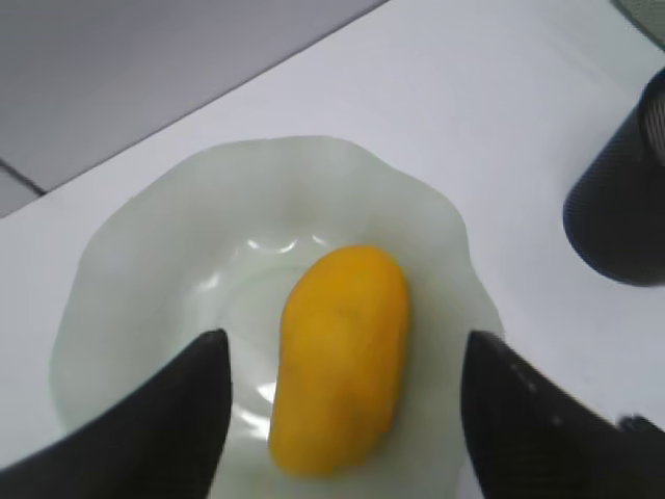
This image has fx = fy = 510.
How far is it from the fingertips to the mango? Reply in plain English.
Estimated at 0.117 m.
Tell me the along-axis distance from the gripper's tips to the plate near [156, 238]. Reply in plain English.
0.161 m along the approach axis.
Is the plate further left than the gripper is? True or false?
true
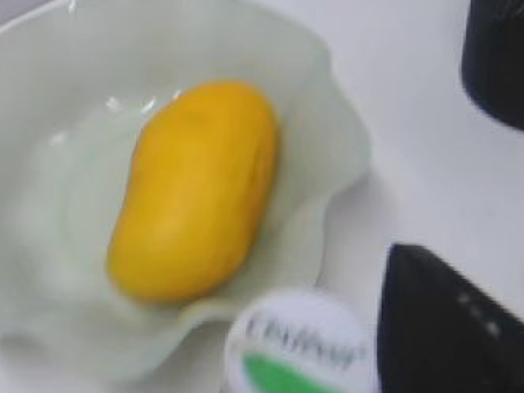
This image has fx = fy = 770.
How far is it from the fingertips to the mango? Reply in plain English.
Estimated at 0.200 m.
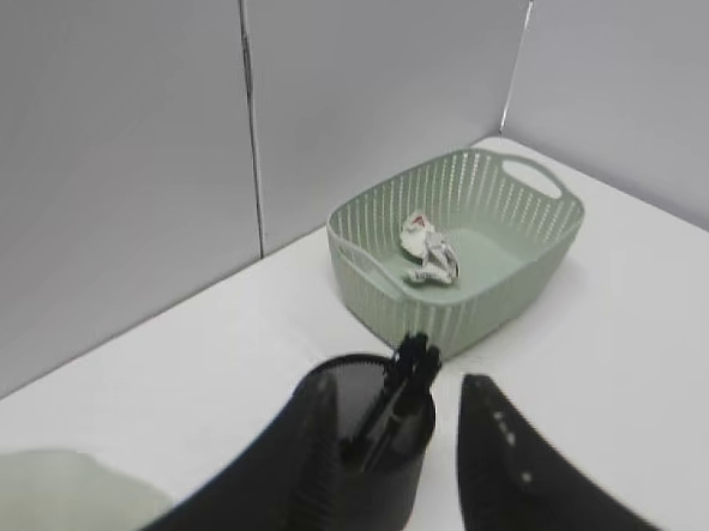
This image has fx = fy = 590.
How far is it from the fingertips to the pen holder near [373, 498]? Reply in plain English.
Estimated at 0.209 m.
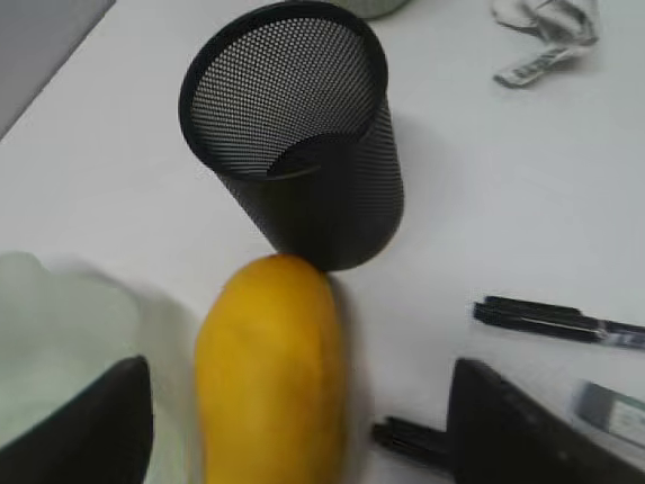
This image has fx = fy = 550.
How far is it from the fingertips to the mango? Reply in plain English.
Estimated at 0.091 m.
